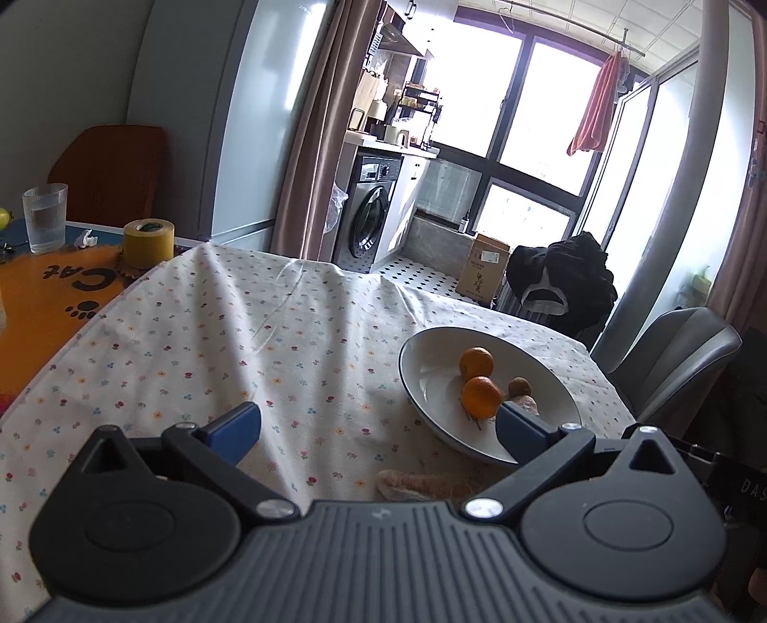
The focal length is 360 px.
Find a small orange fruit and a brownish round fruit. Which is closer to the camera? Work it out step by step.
Small orange fruit: at (480, 397), depth ≈ 32.3 cm
Brownish round fruit: at (517, 386), depth ≈ 37.1 cm
Depths: 32.3 < 37.1
Answer: small orange fruit
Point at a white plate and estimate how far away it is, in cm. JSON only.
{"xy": [432, 381], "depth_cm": 36.3}
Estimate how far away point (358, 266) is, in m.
2.115
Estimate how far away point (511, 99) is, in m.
2.234
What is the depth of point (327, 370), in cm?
34.8
